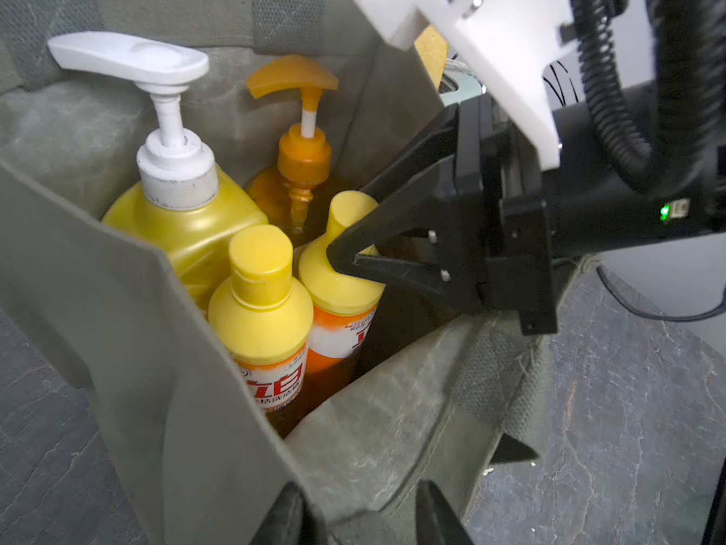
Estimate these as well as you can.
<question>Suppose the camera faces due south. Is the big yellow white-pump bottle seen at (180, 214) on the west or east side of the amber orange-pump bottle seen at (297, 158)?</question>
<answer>east</answer>
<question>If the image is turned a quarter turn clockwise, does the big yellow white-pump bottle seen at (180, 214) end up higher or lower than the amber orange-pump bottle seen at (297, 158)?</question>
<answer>higher</answer>
